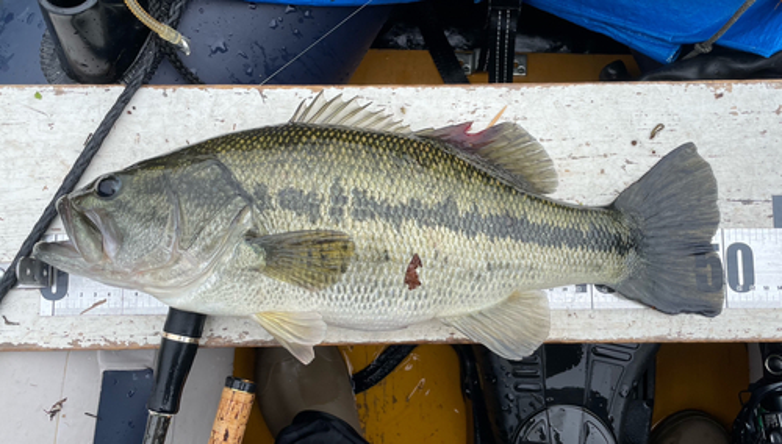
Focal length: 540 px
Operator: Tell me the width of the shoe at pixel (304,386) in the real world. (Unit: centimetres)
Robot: It measures about 10.8cm.
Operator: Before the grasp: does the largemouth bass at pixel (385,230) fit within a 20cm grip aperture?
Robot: Yes.
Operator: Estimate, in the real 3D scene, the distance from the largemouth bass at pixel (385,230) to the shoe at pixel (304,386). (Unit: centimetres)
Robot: approx 31.5cm
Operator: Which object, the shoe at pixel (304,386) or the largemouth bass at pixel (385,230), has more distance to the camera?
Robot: The shoe, it's more distant.
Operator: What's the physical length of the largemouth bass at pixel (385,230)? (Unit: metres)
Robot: Around 0.455m, longest side.
